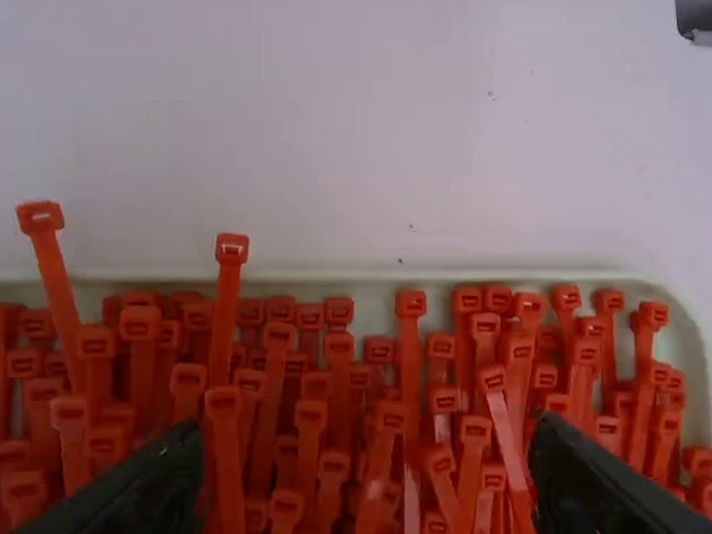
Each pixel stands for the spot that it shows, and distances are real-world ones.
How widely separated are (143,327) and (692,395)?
7.46 inches

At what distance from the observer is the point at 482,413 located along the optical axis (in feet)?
0.473

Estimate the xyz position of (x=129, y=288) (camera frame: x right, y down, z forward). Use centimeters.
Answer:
(-6.8, 0.6, 13.9)

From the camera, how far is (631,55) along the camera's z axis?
0.189 meters

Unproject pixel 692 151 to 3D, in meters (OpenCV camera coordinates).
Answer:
(0.141, -0.048, 0.189)

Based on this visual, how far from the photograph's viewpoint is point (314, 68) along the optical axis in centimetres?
16.5

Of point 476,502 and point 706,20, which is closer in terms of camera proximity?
point 476,502

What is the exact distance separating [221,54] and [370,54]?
0.053 metres

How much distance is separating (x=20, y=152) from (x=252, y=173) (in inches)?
2.78

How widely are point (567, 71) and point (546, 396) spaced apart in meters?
0.128

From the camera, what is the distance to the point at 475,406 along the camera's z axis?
0.475ft

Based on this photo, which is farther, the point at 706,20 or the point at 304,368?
the point at 706,20

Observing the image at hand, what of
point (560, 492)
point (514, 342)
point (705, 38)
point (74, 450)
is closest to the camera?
point (560, 492)

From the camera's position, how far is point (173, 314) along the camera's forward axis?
13.8cm

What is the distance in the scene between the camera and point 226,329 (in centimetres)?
13.4

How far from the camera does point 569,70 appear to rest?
0.601 ft

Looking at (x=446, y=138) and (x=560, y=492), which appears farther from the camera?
(x=446, y=138)

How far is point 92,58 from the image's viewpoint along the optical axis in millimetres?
152

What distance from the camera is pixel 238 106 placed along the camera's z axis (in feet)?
0.519

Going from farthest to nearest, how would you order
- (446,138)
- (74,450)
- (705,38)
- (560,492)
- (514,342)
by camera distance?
1. (705,38)
2. (446,138)
3. (514,342)
4. (74,450)
5. (560,492)

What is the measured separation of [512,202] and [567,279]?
0.115 feet

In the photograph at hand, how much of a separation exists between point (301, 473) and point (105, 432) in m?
0.054

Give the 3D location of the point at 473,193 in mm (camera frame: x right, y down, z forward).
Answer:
(43, -27, 169)
